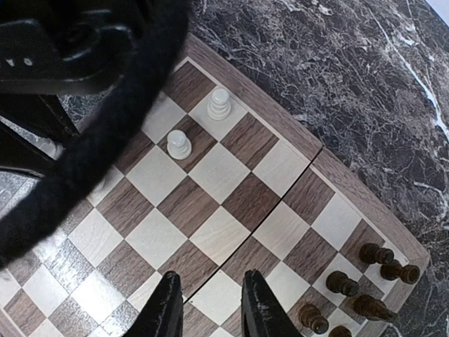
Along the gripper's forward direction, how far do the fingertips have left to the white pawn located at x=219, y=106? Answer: about 0.108m
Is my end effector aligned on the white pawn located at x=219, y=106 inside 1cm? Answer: no
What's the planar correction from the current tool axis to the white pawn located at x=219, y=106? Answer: right: 0.005m / up: 0.028m
